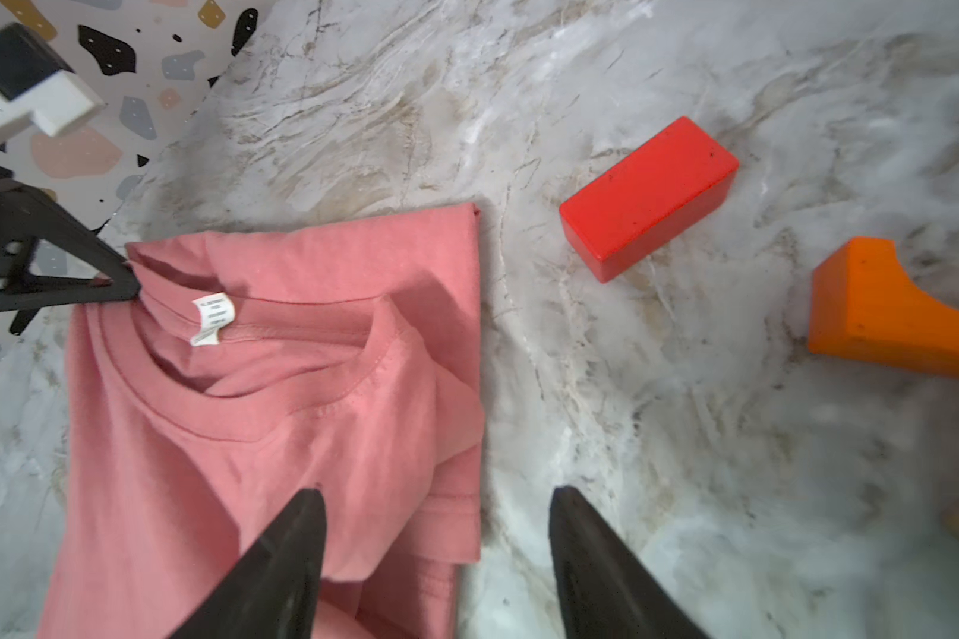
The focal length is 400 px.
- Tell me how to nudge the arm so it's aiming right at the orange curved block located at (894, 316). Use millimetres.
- right: 130 mm and up: 28 mm
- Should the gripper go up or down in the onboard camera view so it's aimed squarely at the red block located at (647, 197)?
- up
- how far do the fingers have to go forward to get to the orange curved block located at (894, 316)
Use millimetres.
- 36 mm
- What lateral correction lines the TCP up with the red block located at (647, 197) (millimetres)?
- right: 77 mm
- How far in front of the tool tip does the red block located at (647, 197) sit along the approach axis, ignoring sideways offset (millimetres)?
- 86 mm
